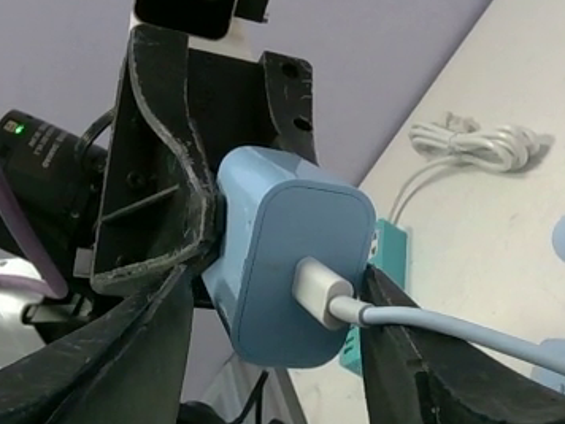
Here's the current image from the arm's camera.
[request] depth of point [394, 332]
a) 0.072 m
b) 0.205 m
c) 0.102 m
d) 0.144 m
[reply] c
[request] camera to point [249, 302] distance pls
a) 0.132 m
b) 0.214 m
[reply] a
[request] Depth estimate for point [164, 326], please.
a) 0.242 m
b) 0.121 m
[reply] b
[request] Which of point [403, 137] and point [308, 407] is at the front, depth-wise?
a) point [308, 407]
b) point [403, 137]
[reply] a
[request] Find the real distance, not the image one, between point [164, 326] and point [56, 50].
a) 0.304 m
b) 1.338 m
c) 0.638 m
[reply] c
